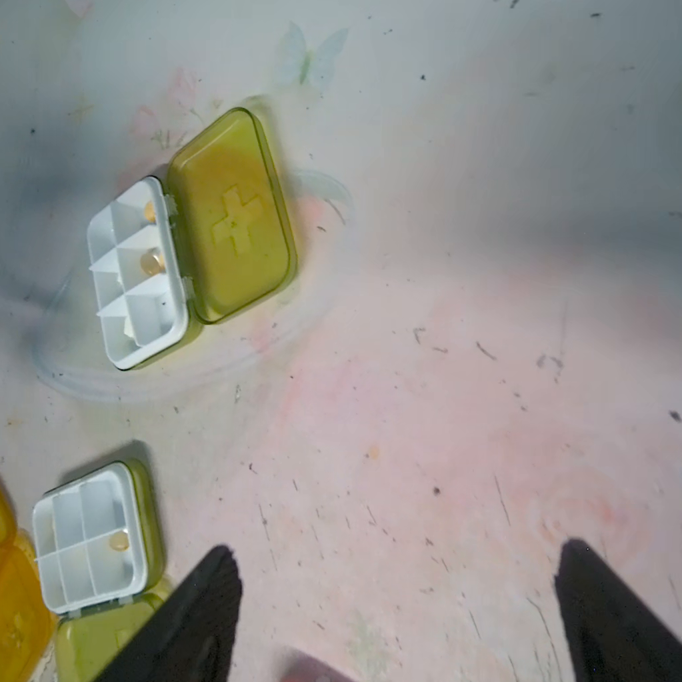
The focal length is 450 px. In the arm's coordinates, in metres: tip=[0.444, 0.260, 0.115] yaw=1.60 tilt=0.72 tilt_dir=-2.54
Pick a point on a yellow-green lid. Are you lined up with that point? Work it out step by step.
Yellow-green lid: pixel (235, 219)
Going straight down, the gripper lands at: (493, 466)
Gap right in the image ≈ -0.136 m
Gap up in the image ≈ 0.111 m
Image right, in the arm's axes = (cos(yaw), sin(yaw)) = (cos(1.60), sin(1.60)) = (-0.029, 1.000)
Image up, in the arm's axes = (-sin(yaw), cos(yaw)) = (-1.000, -0.029)
Move = gap right × image right + gap up × image up = -0.136 × (-0.029, 1.000) + 0.111 × (-1.000, -0.029) = (-0.107, -0.139) m
New position = tip + move = (0.444, 0.260) + (-0.107, -0.139) = (0.337, 0.121) m
Length of the move = √((-0.107)² + (-0.139)²) = 0.175 m
Lined up (within 0.02 m)? 0.175 ≥ 0.02, so no
